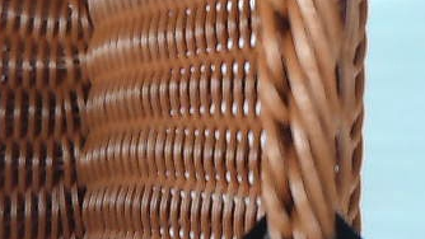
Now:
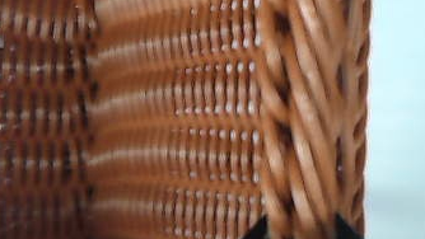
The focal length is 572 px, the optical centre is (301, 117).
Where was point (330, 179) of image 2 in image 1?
moved
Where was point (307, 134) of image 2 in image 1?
moved
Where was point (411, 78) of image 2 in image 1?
hidden
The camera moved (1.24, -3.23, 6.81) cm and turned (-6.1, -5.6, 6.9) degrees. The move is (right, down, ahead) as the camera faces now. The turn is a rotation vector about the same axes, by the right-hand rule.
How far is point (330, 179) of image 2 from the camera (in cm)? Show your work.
Match in image 1: it moved, so can't triangulate
Depth ≈ 11.1 cm
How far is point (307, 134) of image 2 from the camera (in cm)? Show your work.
Match in image 1: it moved, so can't triangulate
Depth ≈ 10.9 cm
